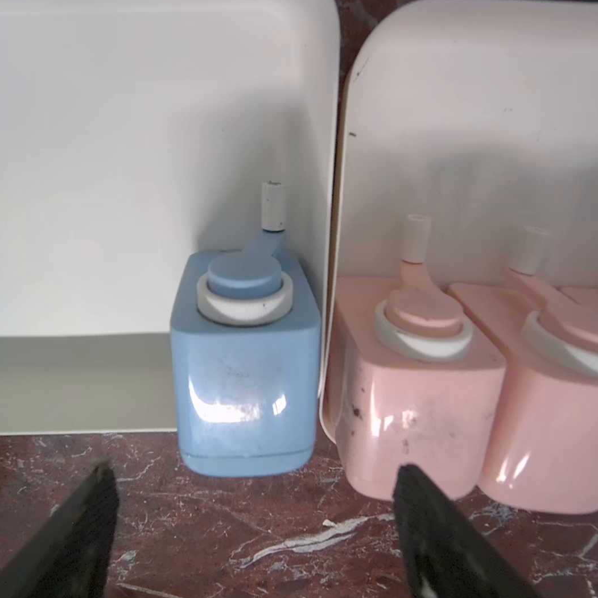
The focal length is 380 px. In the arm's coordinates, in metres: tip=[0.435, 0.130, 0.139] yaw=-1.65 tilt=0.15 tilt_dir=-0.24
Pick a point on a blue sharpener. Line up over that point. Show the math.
Blue sharpener: pixel (244, 384)
Going straight down, the gripper lands at: (253, 384)
Offset right in the image ≈ -0.003 m
Offset up in the image ≈ 0.000 m
Image right, in the arm's axes = (cos(yaw), sin(yaw)) = (cos(-1.65), sin(-1.65)) = (-0.079, -0.997)
Image up, in the arm's axes = (-sin(yaw), cos(yaw)) = (0.997, -0.079)
Move = offset right × image right + offset up × image up = -0.003 × (-0.079, -0.997) + 0.000 × (0.997, -0.079) = (0.000, 0.003) m
New position = tip + move = (0.435, 0.130) + (0.000, 0.003) = (0.435, 0.133) m
Distance to move = √(0.000² + 0.003²) = 0.003 m
Lined up before moving (within 0.02 m)? 0.003 < 0.02, so yes
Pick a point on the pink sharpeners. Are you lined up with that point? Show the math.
Pink sharpeners: pixel (415, 390)
Going straight down, the gripper lands at: (253, 384)
Offset right in the image ≈ 0.056 m
Offset up in the image ≈ -0.004 m
Image right, in the arm's axes = (cos(yaw), sin(yaw)) = (cos(-1.65), sin(-1.65)) = (-0.079, -0.997)
Image up, in the arm's axes = (-sin(yaw), cos(yaw)) = (0.997, -0.079)
Move = offset right × image right + offset up × image up = 0.056 × (-0.079, -0.997) + (-0.004) × (0.997, -0.079) = (-0.008, -0.056) m
New position = tip + move = (0.435, 0.130) + (-0.008, -0.056) = (0.427, 0.074) m
Distance to move = √((-0.008)² + (-0.056)²) = 0.057 m
Lined up (within 0.02 m)? 0.057 ≥ 0.02, so no
